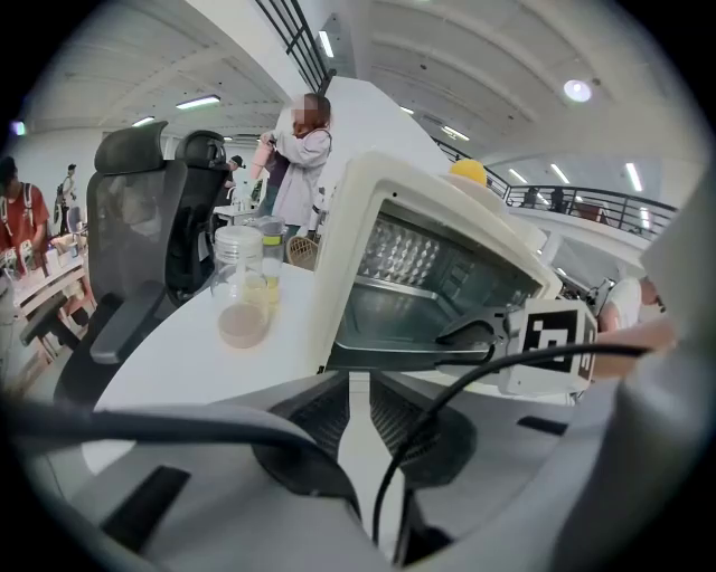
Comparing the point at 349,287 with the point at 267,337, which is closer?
the point at 349,287

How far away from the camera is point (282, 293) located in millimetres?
361

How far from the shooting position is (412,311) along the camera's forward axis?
0.357 meters

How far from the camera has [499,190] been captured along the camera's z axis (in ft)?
12.368

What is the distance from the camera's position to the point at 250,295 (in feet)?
0.630

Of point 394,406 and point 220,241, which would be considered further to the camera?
point 220,241

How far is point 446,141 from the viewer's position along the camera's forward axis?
3530 mm

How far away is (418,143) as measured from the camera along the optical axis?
264.0 cm

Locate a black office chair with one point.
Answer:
(134, 212)

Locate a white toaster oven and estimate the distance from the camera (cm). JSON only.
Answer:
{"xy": [341, 245], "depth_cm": 11.1}

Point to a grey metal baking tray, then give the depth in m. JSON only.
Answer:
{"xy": [398, 318], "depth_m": 0.313}

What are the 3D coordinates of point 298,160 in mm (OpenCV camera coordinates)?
(-344, -715, 789)

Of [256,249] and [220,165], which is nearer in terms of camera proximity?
[256,249]

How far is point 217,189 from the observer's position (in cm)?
70.4

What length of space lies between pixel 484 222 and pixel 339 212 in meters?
0.119

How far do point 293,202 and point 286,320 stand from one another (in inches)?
36.09

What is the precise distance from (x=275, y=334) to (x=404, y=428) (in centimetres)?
25.3

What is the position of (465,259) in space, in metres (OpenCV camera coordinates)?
(0.265, -0.066, 0.374)

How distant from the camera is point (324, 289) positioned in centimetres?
12.7

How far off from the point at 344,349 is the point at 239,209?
2.925 m
